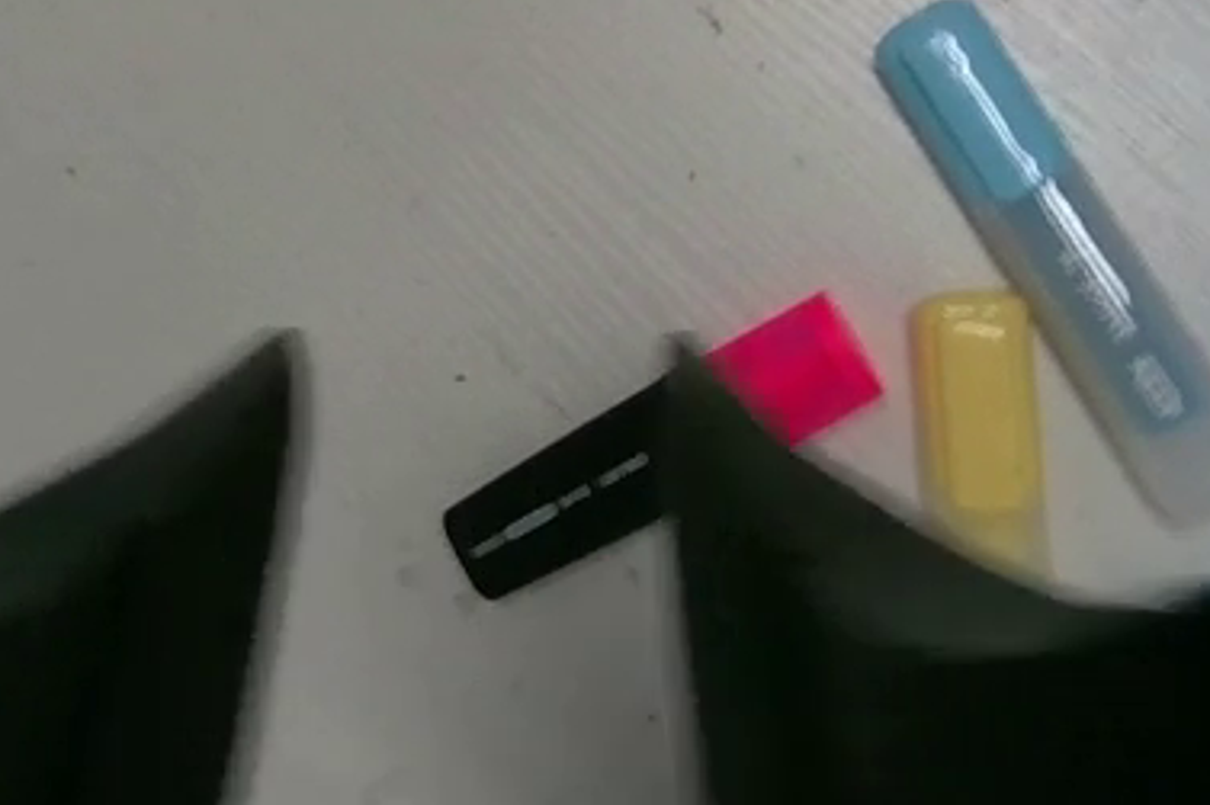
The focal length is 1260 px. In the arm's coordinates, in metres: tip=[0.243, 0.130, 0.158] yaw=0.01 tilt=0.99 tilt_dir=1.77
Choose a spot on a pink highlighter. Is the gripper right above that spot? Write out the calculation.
Pink highlighter: at (800, 370)
Going straight down, the gripper lands at: (688, 341)
Gap right in the picture ≈ 0.026 m
Gap up in the picture ≈ -0.005 m
Picture right, in the arm's axes = (cos(yaw), sin(yaw)) = (cos(0.01), sin(0.01)) = (1.000, 0.010)
Picture up, in the arm's axes = (-sin(yaw), cos(yaw)) = (-0.010, 1.000)
Move = gap right × picture right + gap up × picture up = 0.026 × (1.000, 0.010) + (-0.005) × (-0.010, 1.000) = (0.026, -0.005) m
New position = tip + move = (0.243, 0.130) + (0.026, -0.005) = (0.269, 0.125) m
Distance to move = √(0.026² + (-0.005)²) = 0.026 m
Lined up (within 0.02 m)? 0.026 ≥ 0.02, so no
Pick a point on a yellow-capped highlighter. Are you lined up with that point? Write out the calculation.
Yellow-capped highlighter: at (970, 338)
Going straight down, the gripper lands at: (688, 341)
Gap right in the picture ≈ 0.061 m
Gap up in the picture ≈ 0.001 m
Picture right, in the arm's axes = (cos(yaw), sin(yaw)) = (cos(0.01), sin(0.01)) = (1.000, 0.010)
Picture up, in the arm's axes = (-sin(yaw), cos(yaw)) = (-0.010, 1.000)
Move = gap right × picture right + gap up × picture up = 0.061 × (1.000, 0.010) + 0.001 × (-0.010, 1.000) = (0.061, 0.002) m
New position = tip + move = (0.243, 0.130) + (0.061, 0.002) = (0.304, 0.132) m
Distance to move = √(0.061² + 0.002²) = 0.061 m
Lined up (within 0.02 m)? 0.061 ≥ 0.02, so no
